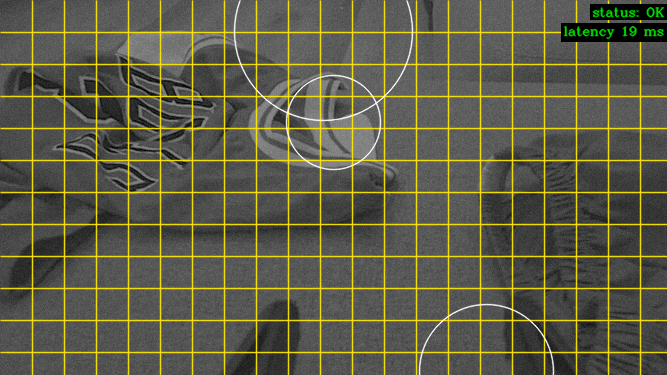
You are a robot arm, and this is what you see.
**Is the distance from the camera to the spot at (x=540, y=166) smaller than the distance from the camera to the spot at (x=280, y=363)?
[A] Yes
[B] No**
B

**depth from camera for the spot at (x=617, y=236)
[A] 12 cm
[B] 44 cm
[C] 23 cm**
C

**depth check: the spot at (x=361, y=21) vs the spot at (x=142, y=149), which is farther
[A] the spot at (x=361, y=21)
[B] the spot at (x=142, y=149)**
A

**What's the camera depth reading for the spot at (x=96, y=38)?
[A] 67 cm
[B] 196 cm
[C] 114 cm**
B

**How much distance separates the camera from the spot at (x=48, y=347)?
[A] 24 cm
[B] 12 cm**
A

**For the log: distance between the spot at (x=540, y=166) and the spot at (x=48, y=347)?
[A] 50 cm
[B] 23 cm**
B

